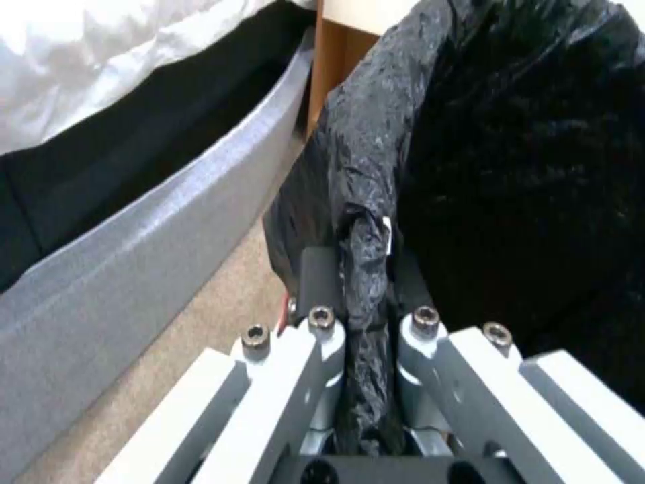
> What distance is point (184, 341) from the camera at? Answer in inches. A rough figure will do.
Estimated at 22 in.
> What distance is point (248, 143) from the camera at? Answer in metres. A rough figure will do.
It's about 0.59 m away.
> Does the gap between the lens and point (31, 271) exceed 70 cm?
No.
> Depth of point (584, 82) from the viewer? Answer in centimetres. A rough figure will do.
Somewhere near 16 cm.
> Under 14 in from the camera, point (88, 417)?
No.
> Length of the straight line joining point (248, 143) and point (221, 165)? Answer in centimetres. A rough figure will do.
I get 7 cm.
